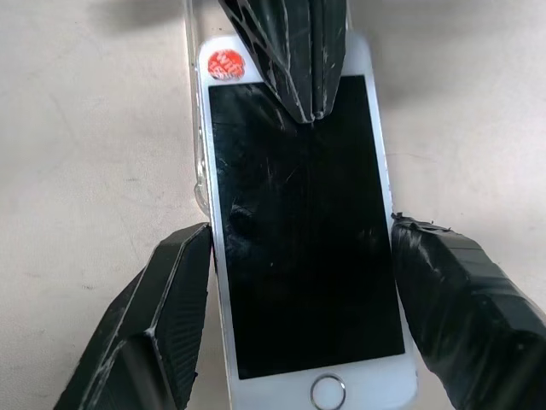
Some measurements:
distance camera to the red round sticker seen at 225,63 = 3.9 inches
foreground pick, the white smartphone seen at 299,231 vs the point at 465,310 = the point at 465,310
camera-to-point at 515,56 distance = 5.3 inches
